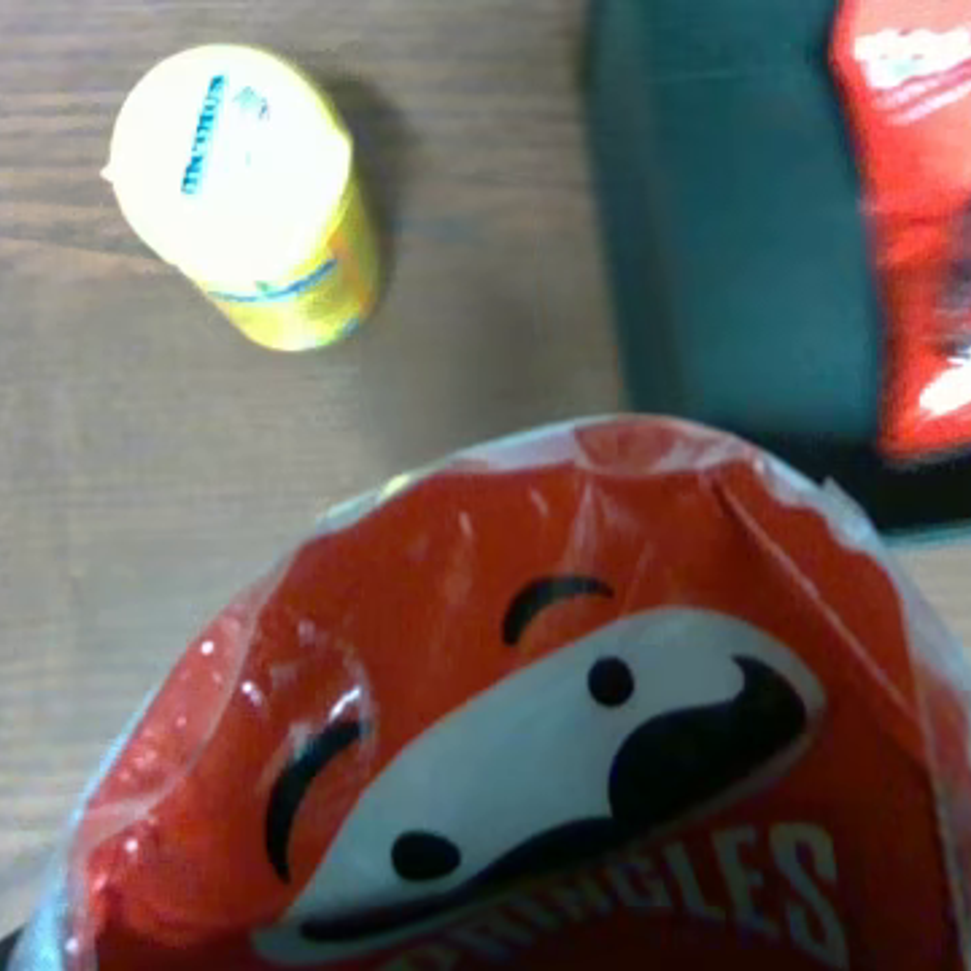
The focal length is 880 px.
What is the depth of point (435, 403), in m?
0.296
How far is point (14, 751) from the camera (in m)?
0.276
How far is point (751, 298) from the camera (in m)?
0.302
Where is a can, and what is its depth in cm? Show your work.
Location: (227, 171)
Opposite edges: (181, 270), (337, 114)
Size in pixels = √((337 − 181)² + (270 − 114)²) = 221 px
Actual size ≈ 5.5 cm
Distance = focal length × actual size / size in pixels = 880 × 5.5 / 221 = 21.9 cm
